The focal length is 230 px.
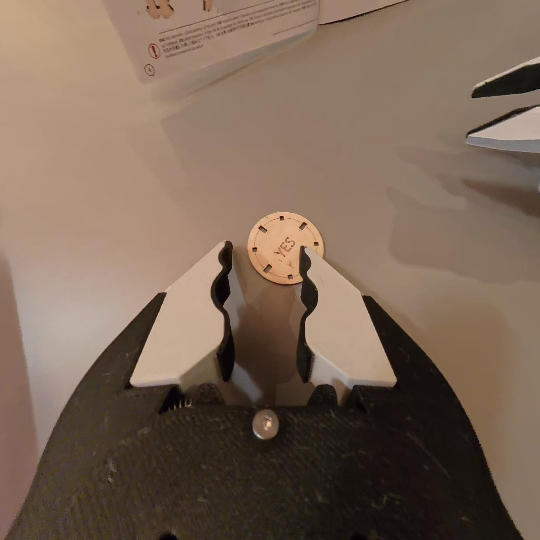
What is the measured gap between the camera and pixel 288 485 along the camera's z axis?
0.042 metres

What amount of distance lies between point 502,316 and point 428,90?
20.1 centimetres

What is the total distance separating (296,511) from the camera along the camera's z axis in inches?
1.54

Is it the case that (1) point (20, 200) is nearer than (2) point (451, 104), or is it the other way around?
(1) point (20, 200)

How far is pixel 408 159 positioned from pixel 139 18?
0.697 feet

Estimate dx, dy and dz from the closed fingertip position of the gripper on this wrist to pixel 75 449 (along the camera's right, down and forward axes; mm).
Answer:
(-42, 53, -103)

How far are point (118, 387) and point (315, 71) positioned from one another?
26.6 centimetres

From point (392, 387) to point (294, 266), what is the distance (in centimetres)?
10.0

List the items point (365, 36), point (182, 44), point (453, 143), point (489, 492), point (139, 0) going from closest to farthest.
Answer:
point (489, 492)
point (139, 0)
point (182, 44)
point (453, 143)
point (365, 36)

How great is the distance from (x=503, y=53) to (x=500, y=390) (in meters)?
0.309

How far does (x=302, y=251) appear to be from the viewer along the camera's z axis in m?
0.134

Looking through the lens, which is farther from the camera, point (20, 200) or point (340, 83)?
point (340, 83)

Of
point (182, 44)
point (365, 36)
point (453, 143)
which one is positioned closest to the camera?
point (182, 44)

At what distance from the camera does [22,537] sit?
3.9 cm

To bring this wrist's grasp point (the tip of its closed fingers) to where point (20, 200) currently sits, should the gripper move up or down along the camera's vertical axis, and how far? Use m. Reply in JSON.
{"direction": "up", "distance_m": 0.034}

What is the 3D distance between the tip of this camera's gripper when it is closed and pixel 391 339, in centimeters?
9.5

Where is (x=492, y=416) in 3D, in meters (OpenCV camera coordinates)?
(0.138, 0.091, 0.140)

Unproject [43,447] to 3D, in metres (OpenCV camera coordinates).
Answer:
(-0.123, 0.097, 0.123)

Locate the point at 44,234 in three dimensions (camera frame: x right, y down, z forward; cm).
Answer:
(-15.2, -2.3, 15.2)

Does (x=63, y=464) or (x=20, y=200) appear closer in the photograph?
(x=63, y=464)

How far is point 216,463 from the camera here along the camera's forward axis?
0.044 m

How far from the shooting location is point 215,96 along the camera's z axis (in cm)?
18.9

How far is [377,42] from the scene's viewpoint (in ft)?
0.709

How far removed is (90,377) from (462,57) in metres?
0.365

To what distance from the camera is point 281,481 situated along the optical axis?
4.2cm

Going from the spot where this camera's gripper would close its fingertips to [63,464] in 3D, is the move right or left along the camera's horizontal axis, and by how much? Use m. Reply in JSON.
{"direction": "left", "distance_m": 0.043}

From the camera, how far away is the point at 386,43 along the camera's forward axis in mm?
216
